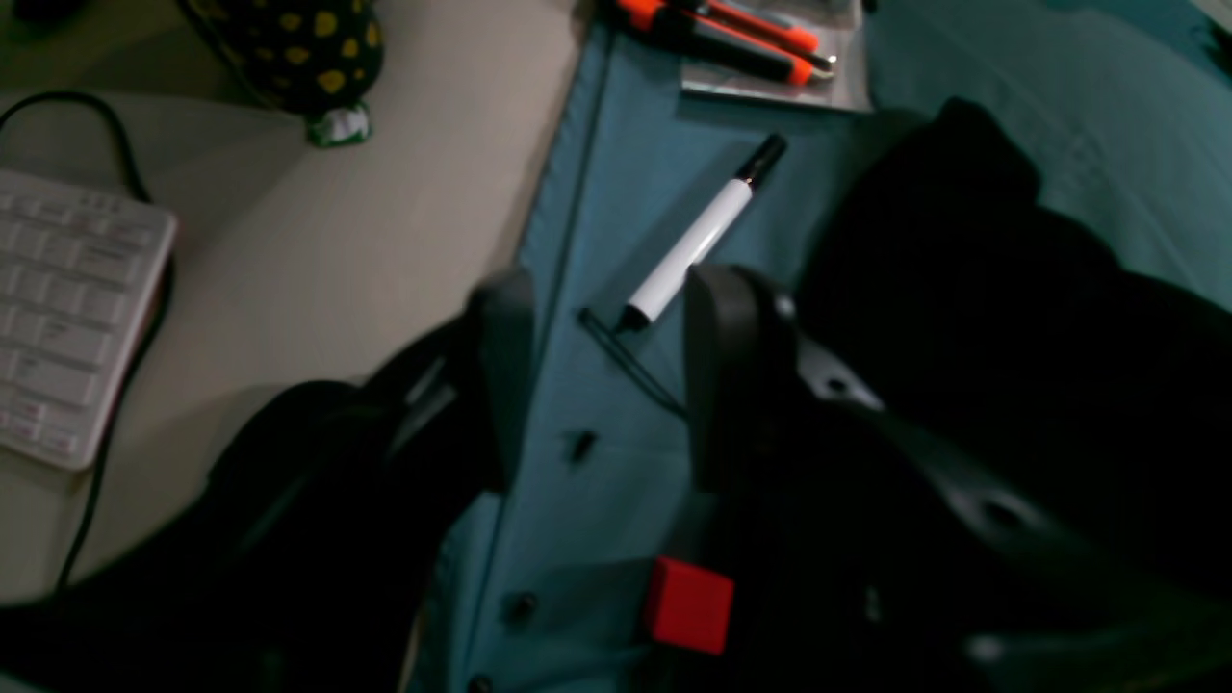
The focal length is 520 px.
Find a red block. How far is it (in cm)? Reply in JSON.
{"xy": [686, 614], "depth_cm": 22.0}
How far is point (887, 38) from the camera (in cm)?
33.5
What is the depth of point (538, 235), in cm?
27.5
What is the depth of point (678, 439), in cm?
26.2
